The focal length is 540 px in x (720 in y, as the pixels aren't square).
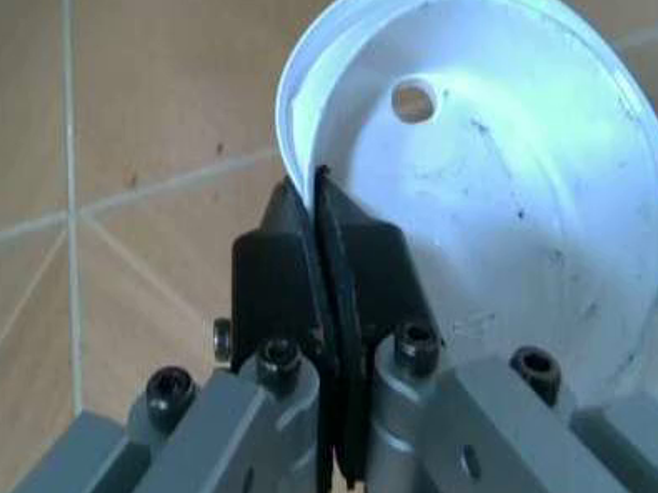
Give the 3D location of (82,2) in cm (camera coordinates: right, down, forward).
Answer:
(-10.3, -7.7, 21.0)

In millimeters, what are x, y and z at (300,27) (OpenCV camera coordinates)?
(-11, -62, 202)

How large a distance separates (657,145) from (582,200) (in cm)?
2.0

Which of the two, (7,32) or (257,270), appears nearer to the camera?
(257,270)

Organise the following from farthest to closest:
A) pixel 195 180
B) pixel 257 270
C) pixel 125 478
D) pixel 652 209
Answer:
pixel 195 180 > pixel 652 209 > pixel 257 270 > pixel 125 478

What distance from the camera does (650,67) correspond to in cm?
19.2

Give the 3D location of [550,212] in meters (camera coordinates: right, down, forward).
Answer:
(0.061, -0.007, 0.160)

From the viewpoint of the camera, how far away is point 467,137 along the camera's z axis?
6.47 inches

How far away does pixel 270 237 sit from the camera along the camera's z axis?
121 mm

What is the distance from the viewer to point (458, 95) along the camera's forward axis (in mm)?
164

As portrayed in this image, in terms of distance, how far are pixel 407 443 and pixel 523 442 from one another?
0.025m

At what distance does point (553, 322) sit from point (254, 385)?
0.341 feet

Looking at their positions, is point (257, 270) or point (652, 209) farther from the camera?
point (652, 209)

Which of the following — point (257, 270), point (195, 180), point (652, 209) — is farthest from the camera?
point (195, 180)

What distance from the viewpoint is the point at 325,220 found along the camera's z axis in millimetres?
129

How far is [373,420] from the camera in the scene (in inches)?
3.90

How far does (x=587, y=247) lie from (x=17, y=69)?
0.686 ft

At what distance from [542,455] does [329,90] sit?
3.91 inches

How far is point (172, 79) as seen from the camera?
198mm

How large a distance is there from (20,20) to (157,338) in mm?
126

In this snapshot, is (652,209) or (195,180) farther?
(195,180)

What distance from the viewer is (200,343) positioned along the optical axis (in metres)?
0.172

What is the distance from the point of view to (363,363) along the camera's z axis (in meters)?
0.099
